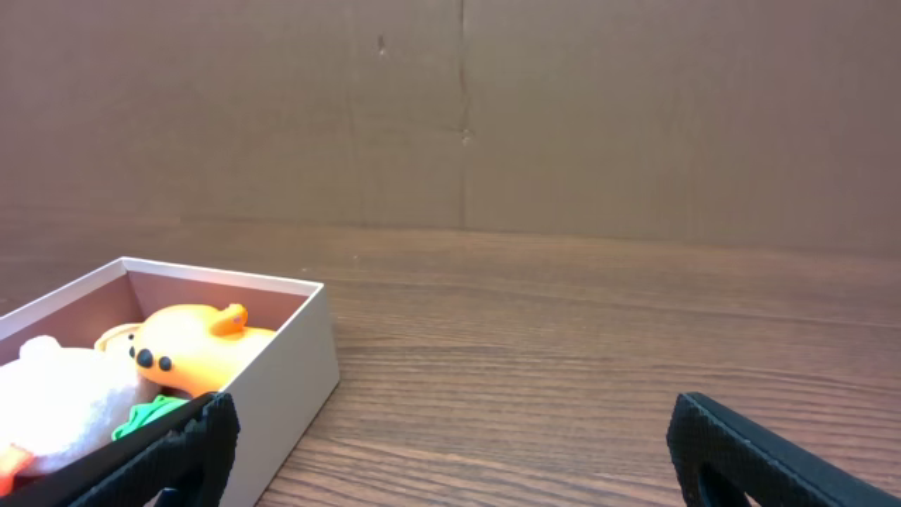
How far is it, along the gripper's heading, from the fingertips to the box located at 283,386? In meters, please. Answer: 0.155
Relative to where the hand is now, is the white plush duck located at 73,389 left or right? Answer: left
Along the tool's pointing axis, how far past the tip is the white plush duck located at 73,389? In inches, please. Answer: 5.7
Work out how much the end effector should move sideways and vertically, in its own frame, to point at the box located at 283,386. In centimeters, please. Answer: left 10.4, down 12.7
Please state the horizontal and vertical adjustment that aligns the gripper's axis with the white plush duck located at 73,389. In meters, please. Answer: left 0.231, down 0.122
